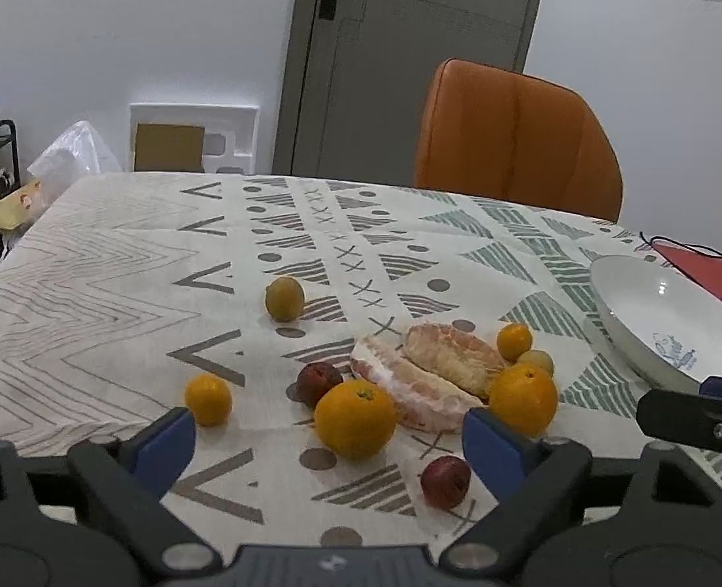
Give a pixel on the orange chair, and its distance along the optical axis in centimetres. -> (517, 142), 86 cm
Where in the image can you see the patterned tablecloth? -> (88, 281)
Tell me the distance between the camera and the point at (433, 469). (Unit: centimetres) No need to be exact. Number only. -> 21
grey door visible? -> Yep
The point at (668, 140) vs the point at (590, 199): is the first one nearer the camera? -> Nope
